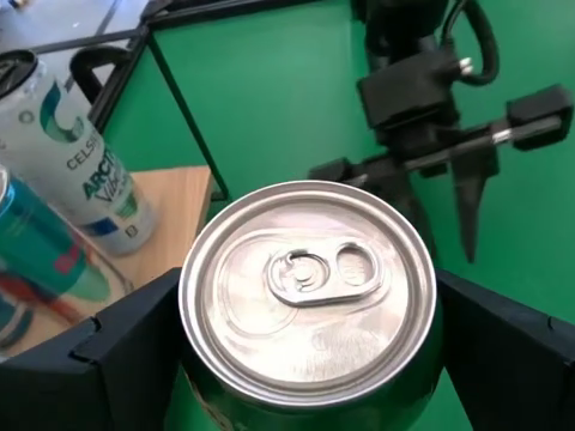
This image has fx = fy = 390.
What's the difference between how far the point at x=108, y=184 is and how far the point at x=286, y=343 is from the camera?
195 millimeters.
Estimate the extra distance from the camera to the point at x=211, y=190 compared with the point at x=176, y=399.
79 millimeters.
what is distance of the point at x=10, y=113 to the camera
206 millimeters.
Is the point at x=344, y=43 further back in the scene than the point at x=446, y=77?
Yes.
